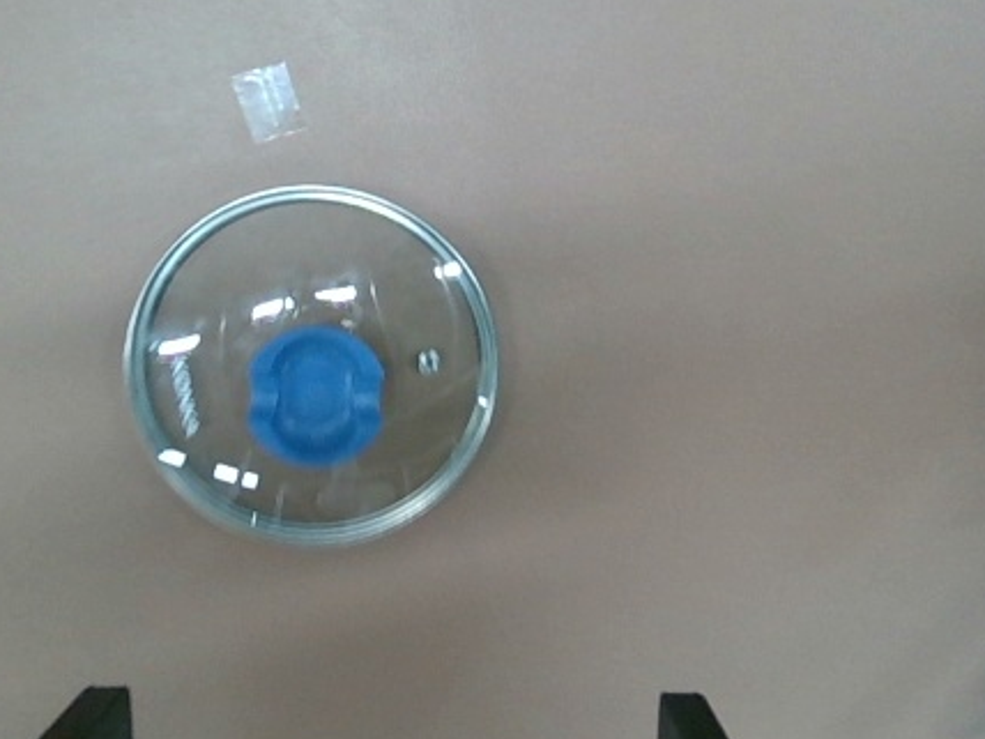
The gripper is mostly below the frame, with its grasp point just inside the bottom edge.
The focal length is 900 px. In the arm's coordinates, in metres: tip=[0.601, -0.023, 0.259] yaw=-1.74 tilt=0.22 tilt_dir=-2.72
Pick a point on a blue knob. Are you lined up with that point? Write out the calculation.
Blue knob: pixel (318, 378)
Spot straight below the gripper: (365, 377)
Gap right in the picture ≈ -0.019 m
Gap up in the picture ≈ 0.001 m
Picture right, in the arm's axes = (cos(yaw), sin(yaw)) = (cos(-1.74), sin(-1.74)) = (-0.168, -0.986)
Picture up, in the arm's axes = (-sin(yaw), cos(yaw)) = (0.986, -0.168)
Move = gap right * picture right + gap up * picture up = -0.019 * (-0.168, -0.986) + 0.001 * (0.986, -0.168) = (0.004, 0.019) m
Target = tip + move = (0.601, -0.023) + (0.004, 0.019) = (0.605, -0.004) m
Length of the move = sqrt(0.004^2 + 0.019^2) = 0.019 m
Lined up (within 0.02 m)? 0.019 < 0.02, so yes
